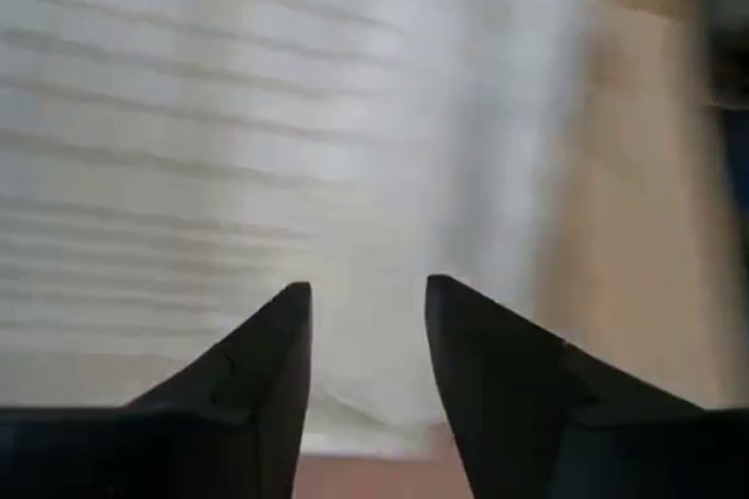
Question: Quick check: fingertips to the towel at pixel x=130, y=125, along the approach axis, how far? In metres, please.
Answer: about 0.11 metres

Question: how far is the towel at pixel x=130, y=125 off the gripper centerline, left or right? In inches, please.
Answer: 4 inches to the left

